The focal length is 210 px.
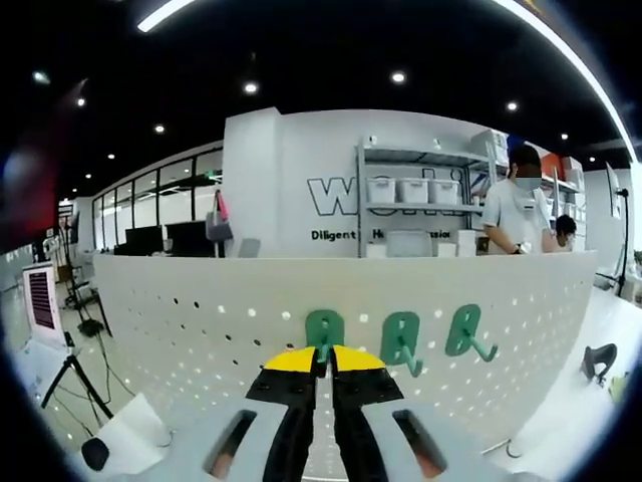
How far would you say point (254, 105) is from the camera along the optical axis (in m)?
2.37

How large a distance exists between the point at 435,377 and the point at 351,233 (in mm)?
2431

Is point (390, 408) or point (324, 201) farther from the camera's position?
point (324, 201)

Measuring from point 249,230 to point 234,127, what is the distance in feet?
4.53

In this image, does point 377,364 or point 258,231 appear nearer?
point 377,364

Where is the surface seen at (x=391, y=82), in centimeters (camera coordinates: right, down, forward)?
(82.9, -203.7, 192.6)

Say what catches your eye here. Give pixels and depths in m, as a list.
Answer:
- green hook assembly (324, 329): 0.133 m

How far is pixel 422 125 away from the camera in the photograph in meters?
2.25

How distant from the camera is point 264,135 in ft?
7.24

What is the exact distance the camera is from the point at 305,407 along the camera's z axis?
0.06 metres

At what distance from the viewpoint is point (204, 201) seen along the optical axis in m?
3.15

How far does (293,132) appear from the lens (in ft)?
7.94

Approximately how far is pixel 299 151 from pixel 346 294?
2648 millimetres

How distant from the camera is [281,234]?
8.437ft

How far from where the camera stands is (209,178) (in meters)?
3.09

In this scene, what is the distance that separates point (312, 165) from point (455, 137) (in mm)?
2032

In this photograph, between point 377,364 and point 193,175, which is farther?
point 193,175

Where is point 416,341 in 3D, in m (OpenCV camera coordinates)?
(0.065, 0.066, 0.128)
